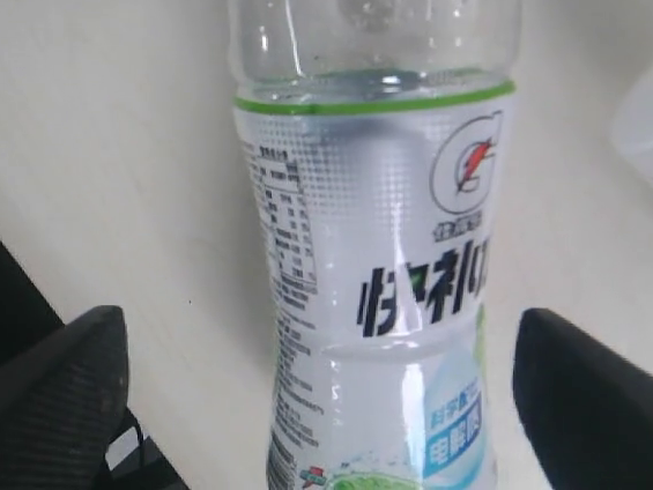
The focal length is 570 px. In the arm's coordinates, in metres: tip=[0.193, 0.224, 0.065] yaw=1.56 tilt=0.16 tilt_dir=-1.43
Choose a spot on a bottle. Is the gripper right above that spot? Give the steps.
Bottle: at (375, 45)
Spot straight below the gripper: (335, 314)
Gap right in the image ≈ 0.001 m
Gap up in the image ≈ 0.052 m
Image right, in the arm's axes = (cos(yaw), sin(yaw)) = (cos(1.56), sin(1.56)) = (0.011, 1.000)
Image up, in the arm's axes = (-sin(yaw), cos(yaw)) = (-1.000, 0.011)
Move = gap right * image right + gap up * image up = 0.001 * (0.011, 1.000) + 0.052 * (-1.000, 0.011) = (-0.052, 0.002) m
Target = tip + move = (0.193, 0.224) + (-0.052, 0.002) = (0.141, 0.226) m
Length of the move = sqrt((-0.052)^2 + 0.002^2) = 0.052 m
Lined up (within 0.02 m)? 0.052 >= 0.02, so no
